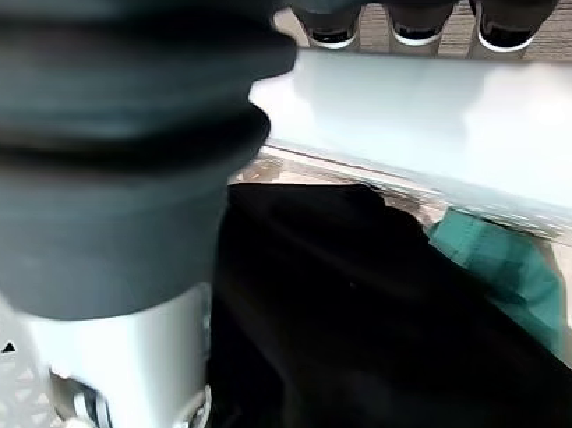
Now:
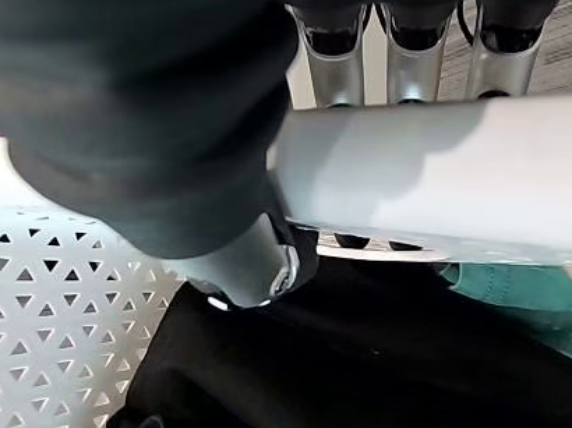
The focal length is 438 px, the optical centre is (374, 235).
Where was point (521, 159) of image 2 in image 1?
moved
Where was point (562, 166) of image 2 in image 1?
moved
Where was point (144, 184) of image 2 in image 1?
on the gripper
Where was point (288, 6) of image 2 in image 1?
on the gripper
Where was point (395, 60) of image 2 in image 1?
moved
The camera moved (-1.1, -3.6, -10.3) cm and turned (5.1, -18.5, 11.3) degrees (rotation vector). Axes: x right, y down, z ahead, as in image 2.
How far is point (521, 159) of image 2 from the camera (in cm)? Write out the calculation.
Match in image 1: it moved, so can't triangulate
Depth by eye: about 6.3 cm
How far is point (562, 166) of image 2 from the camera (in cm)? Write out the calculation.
Match in image 1: it moved, so can't triangulate
Depth by eye: about 6.1 cm
